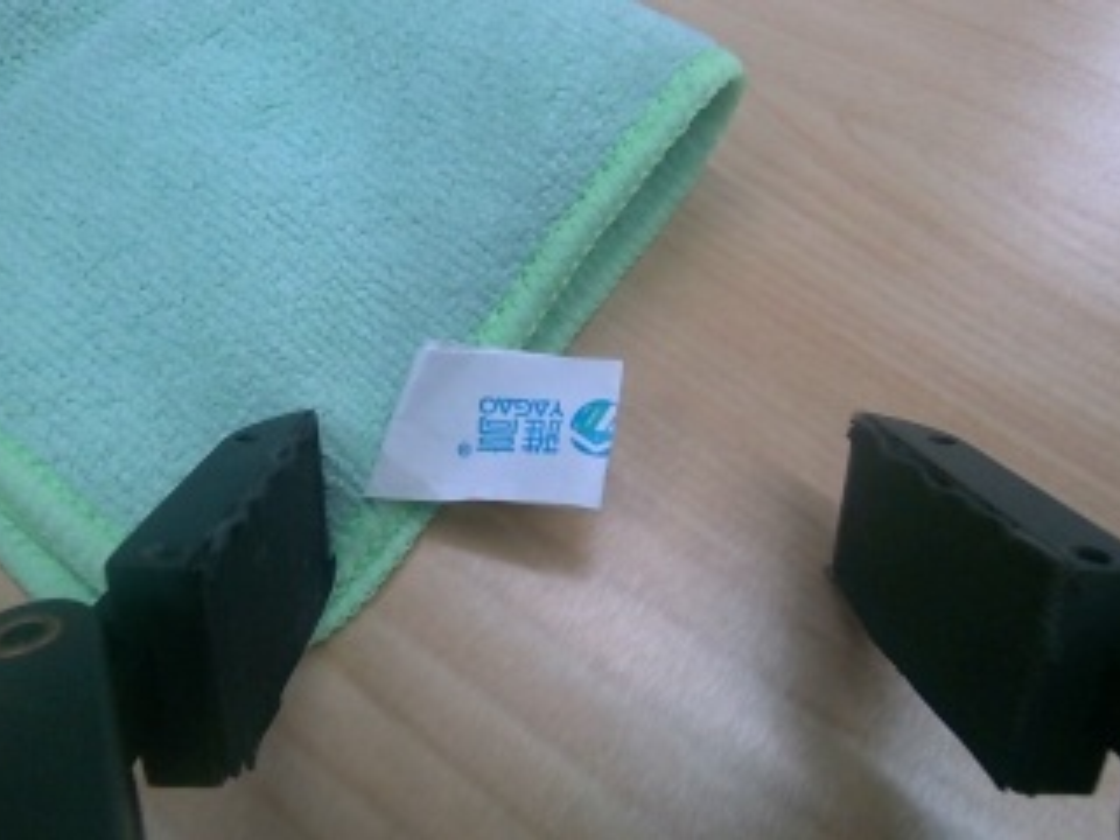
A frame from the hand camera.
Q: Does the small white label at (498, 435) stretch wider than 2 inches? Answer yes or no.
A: no
